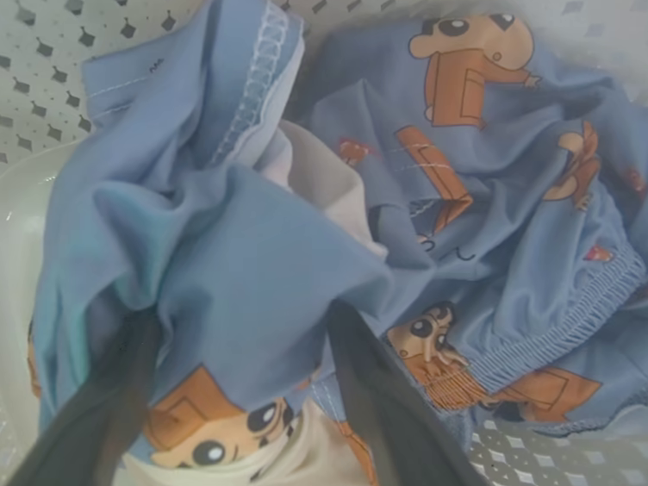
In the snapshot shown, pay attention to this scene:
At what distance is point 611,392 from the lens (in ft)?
0.533

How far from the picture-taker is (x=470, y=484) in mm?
62

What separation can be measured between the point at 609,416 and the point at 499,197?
0.095m

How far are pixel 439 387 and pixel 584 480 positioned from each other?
0.241 feet

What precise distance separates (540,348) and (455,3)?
12.0 cm

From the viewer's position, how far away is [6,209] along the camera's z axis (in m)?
0.141

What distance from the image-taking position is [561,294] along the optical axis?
0.144 metres

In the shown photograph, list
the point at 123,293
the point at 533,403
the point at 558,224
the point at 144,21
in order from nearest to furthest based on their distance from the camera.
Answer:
the point at 123,293 < the point at 144,21 < the point at 558,224 < the point at 533,403

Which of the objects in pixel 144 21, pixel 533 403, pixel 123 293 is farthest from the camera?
pixel 533 403

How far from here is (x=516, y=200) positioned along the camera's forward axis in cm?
15.3

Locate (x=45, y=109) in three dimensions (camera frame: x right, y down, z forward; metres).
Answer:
(-0.090, -0.044, 0.127)

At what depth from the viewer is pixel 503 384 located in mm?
168

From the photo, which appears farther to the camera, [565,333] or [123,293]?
[565,333]

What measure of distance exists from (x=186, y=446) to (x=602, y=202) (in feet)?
0.469

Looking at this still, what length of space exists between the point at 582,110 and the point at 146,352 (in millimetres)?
163

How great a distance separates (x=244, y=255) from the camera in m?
0.092

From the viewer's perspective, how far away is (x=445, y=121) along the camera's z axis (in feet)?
0.513

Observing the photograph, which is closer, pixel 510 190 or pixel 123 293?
pixel 123 293

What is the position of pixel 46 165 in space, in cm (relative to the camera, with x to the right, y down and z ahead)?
(-10.6, -3.1, 15.0)

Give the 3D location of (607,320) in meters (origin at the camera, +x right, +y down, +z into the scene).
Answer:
(0.093, 0.026, 0.151)

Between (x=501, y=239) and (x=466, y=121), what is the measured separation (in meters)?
0.042

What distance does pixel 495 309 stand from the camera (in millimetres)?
155

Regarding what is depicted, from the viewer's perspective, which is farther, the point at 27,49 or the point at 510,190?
the point at 510,190
